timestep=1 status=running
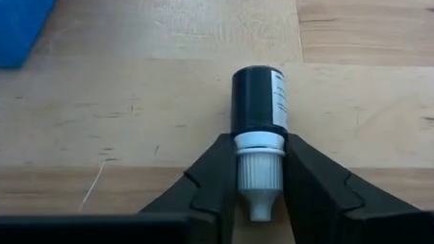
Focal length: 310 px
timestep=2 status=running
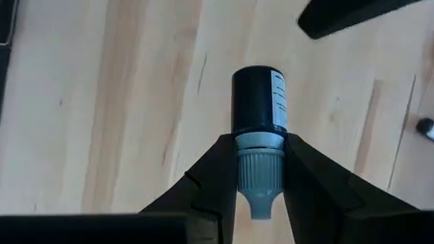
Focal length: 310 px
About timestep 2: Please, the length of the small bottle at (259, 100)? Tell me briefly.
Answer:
I'd put the small bottle at (259, 100) at 4.7 cm.
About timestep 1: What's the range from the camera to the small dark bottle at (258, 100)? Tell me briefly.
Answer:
Close to 9.8 cm.
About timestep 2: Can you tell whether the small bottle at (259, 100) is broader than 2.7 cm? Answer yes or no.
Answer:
no
